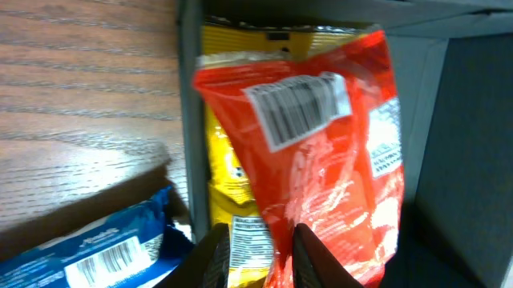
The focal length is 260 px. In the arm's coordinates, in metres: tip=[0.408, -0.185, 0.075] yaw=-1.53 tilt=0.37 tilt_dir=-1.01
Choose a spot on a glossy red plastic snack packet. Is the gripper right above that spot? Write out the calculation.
Glossy red plastic snack packet: at (321, 176)
Spot straight below the gripper: (228, 185)
Error right in the picture ≈ 0.026 m
Error up in the picture ≈ 0.020 m
Picture right, in the arm's axes = (cos(yaw), sin(yaw)) = (cos(-1.53), sin(-1.53)) = (0.041, -0.999)
Picture up, in the arm's axes = (-sin(yaw), cos(yaw)) = (0.999, 0.041)
Move = error right · picture right + error up · picture up = 0.026 · (0.041, -0.999) + 0.020 · (0.999, 0.041) = (0.021, -0.025) m
Target = tip + move = (0.408, -0.185) + (0.021, -0.025) = (0.429, -0.210) m
Length of the move = √(0.021² + (-0.025)²) = 0.033 m
Lined up (within 0.02 m)? 0.033 ≥ 0.02, so no
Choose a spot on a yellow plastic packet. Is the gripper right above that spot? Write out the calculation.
Yellow plastic packet: at (220, 169)
Spot straight below the gripper: (228, 185)
Error right in the picture ≈ -0.004 m
Error up in the picture ≈ 0.009 m
Picture right, in the arm's axes = (cos(yaw), sin(yaw)) = (cos(-1.53), sin(-1.53)) = (0.041, -0.999)
Picture up, in the arm's axes = (-sin(yaw), cos(yaw)) = (0.999, 0.041)
Move = error right · picture right + error up · picture up = -0.004 · (0.041, -0.999) + 0.009 · (0.999, 0.041) = (0.009, 0.004) m
Target = tip + move = (0.408, -0.185) + (0.009, 0.004) = (0.417, -0.181) m
Length of the move = √(0.009² + 0.004²) = 0.010 m
Lined up (within 0.02 m)? 0.010 < 0.02, so yes
